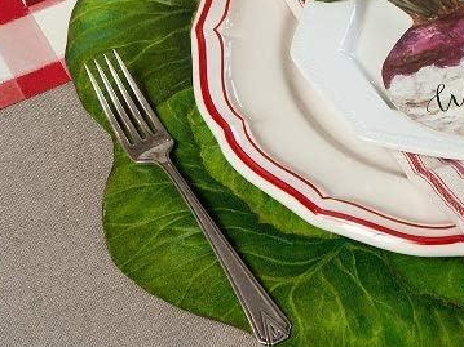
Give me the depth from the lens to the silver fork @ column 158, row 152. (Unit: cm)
104.2 cm.
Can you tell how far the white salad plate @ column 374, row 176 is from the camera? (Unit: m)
1.014 m.
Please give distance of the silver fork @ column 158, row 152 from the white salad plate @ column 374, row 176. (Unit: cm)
10.5 cm.
